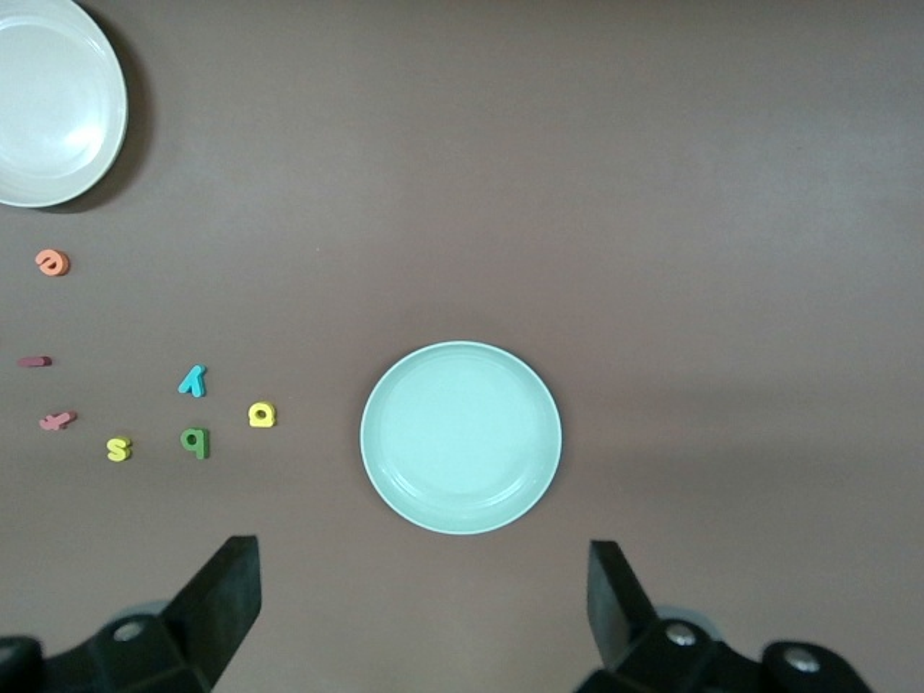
How much left-right adjustment before the fingers are lined up with the blue plate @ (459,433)? Give it in inches.
0.3 to the right
